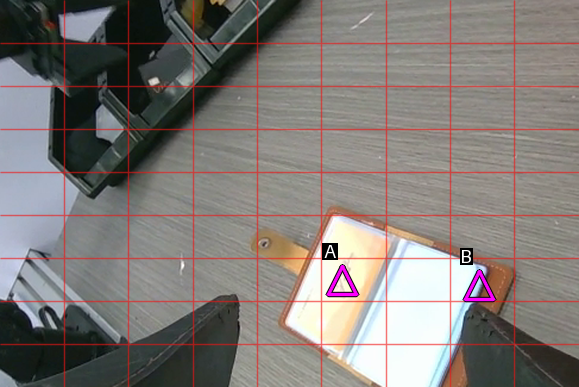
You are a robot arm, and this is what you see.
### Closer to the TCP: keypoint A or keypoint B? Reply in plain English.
Should be keypoint B.

